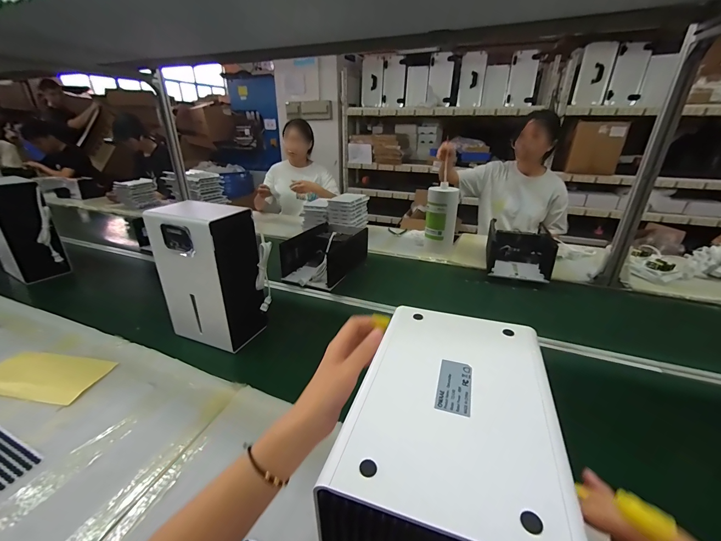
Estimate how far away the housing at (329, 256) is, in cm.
124.7
